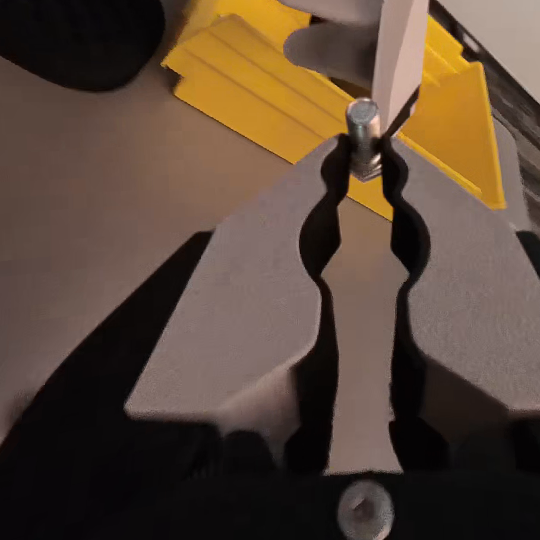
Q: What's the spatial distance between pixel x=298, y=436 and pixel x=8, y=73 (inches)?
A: Roughly 11.1 inches in a straight line.
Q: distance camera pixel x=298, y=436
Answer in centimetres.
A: It's about 33.1 centimetres away.
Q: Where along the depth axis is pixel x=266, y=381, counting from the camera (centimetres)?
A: Estimated at 7.3 centimetres.
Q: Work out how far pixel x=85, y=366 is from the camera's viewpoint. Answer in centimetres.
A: About 8.1 centimetres from the camera.
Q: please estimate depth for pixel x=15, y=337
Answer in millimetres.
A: Depth: 272 millimetres.
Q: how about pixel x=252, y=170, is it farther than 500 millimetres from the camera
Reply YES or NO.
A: NO
